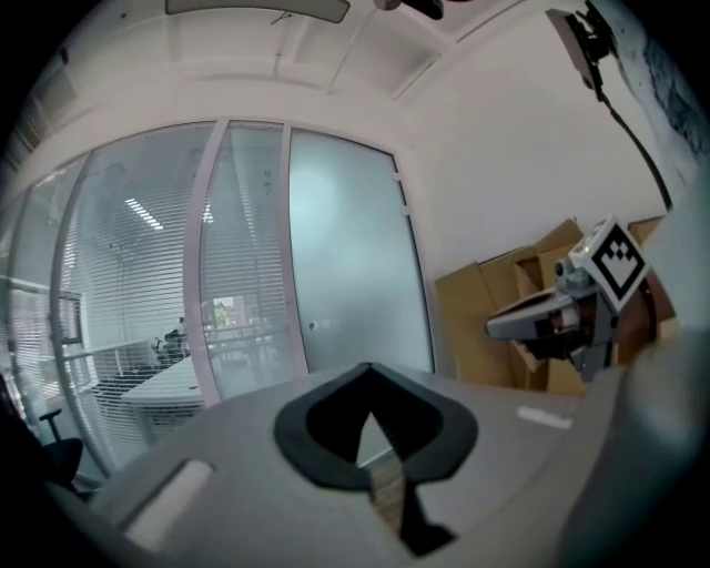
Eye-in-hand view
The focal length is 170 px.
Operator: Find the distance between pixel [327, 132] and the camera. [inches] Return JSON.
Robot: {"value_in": 36.3}
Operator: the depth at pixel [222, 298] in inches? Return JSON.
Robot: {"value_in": 22.4}
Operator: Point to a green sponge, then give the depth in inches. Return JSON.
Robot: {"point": null, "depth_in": null}
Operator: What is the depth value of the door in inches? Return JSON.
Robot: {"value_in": 34.6}
